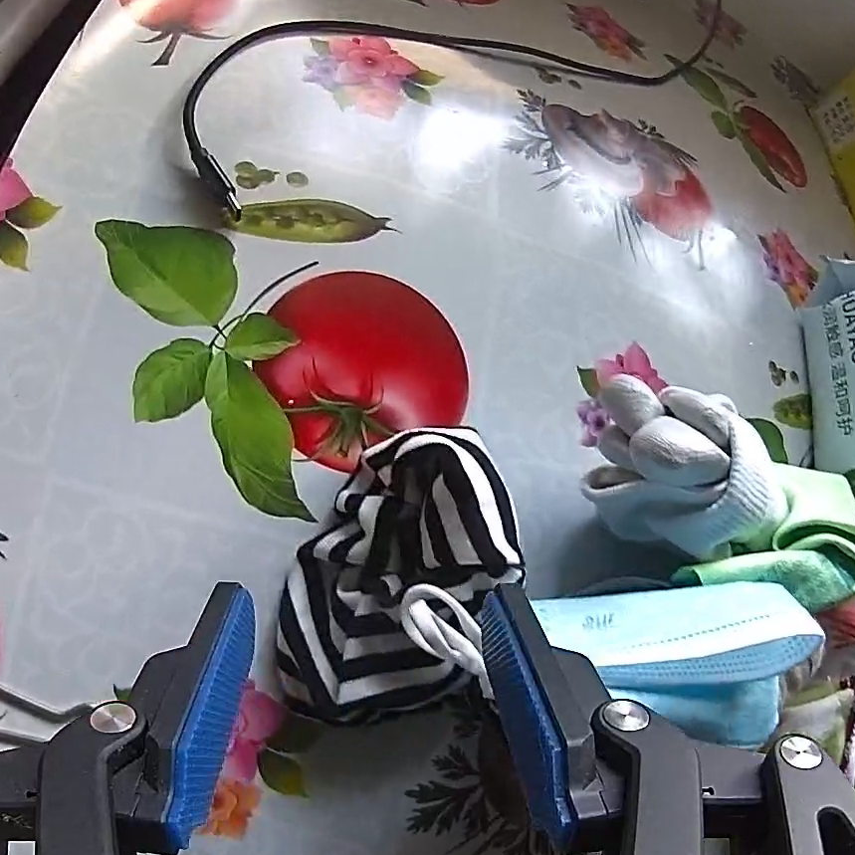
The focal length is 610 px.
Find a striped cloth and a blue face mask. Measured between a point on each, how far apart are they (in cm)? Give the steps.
Striped cloth: at (402, 573), depth ≈ 14.8 cm
Blue face mask: at (676, 653), depth ≈ 12.5 cm
Offset in the image plane ≈ 6.7 cm
Depth offset = 14.8 - 12.5 = 2.3 cm
Distance = √(offset in the image plane² + depth offset²) = √(6.7² + 2.3²) = 7.1 cm
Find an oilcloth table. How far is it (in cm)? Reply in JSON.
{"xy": [467, 175], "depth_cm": 22.1}
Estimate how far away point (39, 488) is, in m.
0.157
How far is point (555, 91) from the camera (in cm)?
25.2
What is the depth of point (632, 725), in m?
0.073
